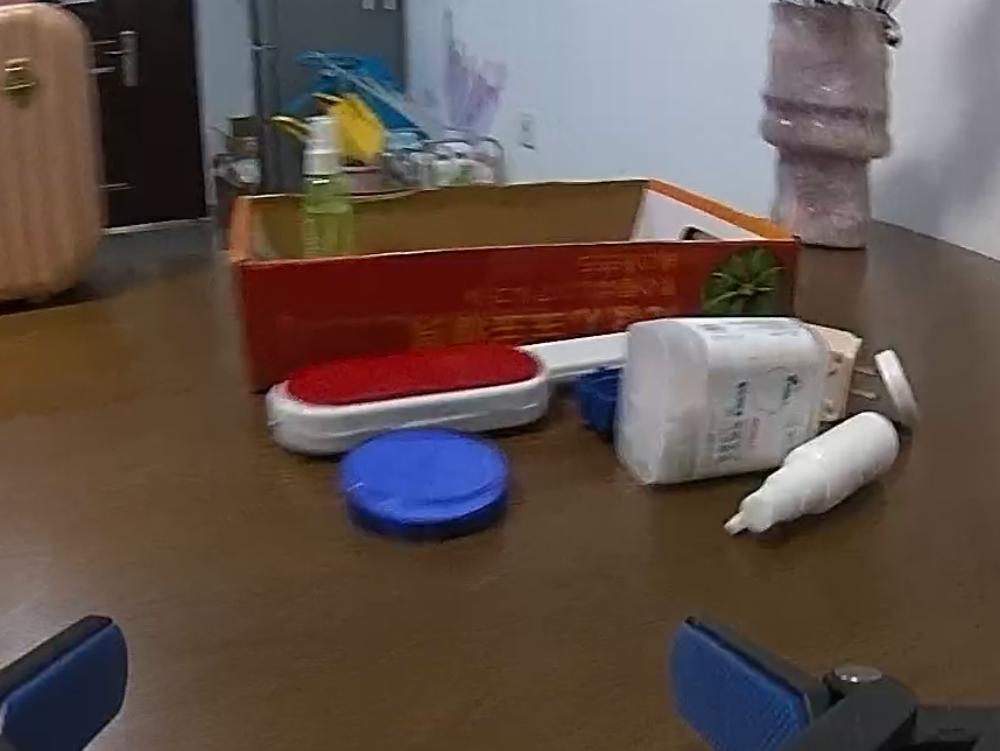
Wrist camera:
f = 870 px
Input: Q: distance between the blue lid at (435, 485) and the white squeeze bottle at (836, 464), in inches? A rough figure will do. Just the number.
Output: 6
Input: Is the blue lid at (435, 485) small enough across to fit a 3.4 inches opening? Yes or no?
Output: Yes
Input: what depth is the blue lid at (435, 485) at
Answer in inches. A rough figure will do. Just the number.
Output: 13
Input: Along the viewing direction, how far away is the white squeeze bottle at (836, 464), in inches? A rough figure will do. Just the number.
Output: 13
